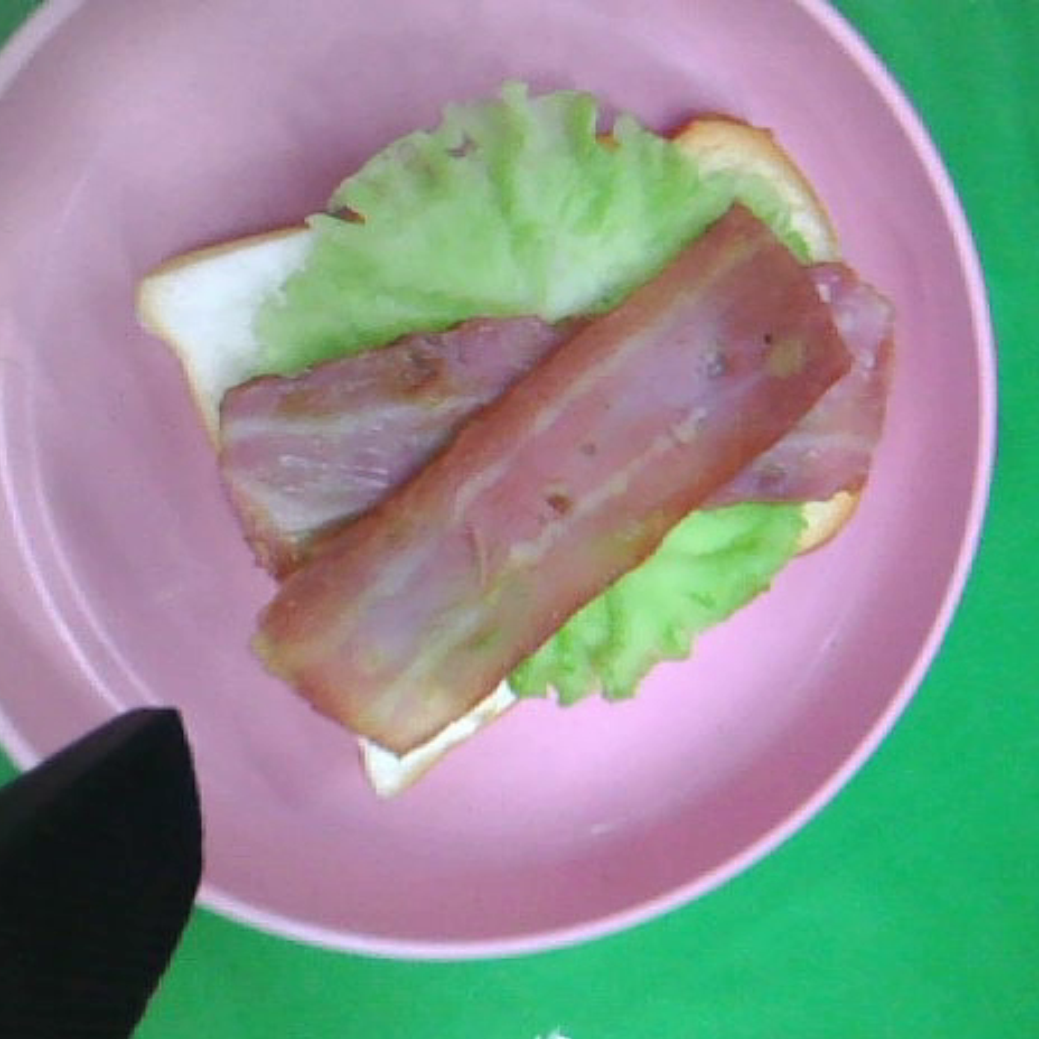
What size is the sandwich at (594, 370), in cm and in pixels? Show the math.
Actual size ≈ 13.1 cm
Edges: (255, 558), (835, 237)
Size in pixels = sqrt((835 - 255)^2 + (558 - 237)^2) = 663 px
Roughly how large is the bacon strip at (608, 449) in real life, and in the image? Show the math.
Actual size ≈ 12.5 cm
Edges: (308, 698), (812, 281)
Size in pixels = sqrt((812 - 308)^2 + (698 - 281)^2) = 654 px
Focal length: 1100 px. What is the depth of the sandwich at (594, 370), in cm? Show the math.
Distance from the camera = focal length * actual size / size in pixels = 1100 * 13.1 / 663 = 21.7 cm
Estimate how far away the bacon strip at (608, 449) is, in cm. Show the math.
Distance from the camera = focal length * actual size / size in pixels = 1100 * 12.5 / 654 = 21.0 cm
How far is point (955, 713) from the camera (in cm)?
28.8
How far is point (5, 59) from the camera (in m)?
0.174
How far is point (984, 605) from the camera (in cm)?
28.5
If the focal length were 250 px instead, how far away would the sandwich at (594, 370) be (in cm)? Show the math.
Distance from the camera = focal length * actual size / size in pixels = 250 * 13.1 / 663 = 4.9 cm
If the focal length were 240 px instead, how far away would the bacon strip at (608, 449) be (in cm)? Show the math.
Distance from the camera = focal length * actual size / size in pixels = 240 * 12.5 / 654 = 4.6 cm
